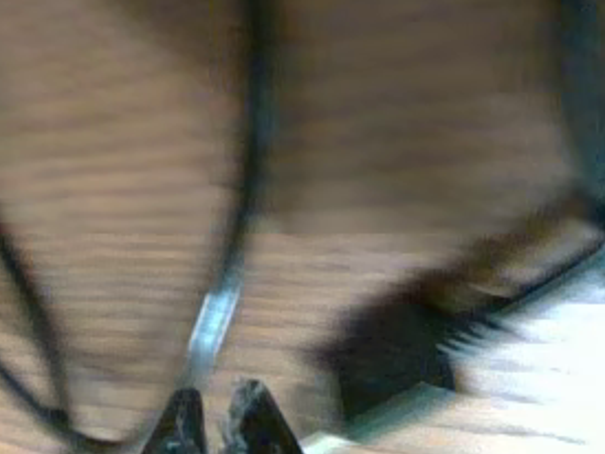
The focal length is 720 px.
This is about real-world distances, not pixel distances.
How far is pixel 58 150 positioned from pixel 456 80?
79mm

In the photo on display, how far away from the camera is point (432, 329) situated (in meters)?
0.110

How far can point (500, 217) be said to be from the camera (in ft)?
0.340

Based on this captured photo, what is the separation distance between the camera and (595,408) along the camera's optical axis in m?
0.111

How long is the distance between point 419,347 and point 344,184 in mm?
27

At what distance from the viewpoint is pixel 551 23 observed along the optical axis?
3.52 inches

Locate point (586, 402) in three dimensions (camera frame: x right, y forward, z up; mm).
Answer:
(41, 111, -25)

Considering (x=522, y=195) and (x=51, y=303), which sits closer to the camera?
(x=522, y=195)

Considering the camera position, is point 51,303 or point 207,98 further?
point 51,303

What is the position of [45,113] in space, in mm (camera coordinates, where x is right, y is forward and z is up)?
(-50, 134, 22)

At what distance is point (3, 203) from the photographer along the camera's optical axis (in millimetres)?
152

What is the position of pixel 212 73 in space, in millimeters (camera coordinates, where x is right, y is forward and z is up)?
(-15, 113, 25)

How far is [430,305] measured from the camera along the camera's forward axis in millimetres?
114

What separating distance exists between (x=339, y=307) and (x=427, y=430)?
0.026m

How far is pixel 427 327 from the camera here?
110 mm

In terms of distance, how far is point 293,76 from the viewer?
10.7 centimetres

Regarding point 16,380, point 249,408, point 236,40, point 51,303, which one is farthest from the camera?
point 16,380

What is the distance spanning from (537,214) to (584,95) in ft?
0.057

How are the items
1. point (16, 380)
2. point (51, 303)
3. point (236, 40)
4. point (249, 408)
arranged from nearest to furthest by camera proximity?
point (249, 408) < point (236, 40) < point (51, 303) < point (16, 380)

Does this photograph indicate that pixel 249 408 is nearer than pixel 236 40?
Yes

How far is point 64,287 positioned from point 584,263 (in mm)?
105

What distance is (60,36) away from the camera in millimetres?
123
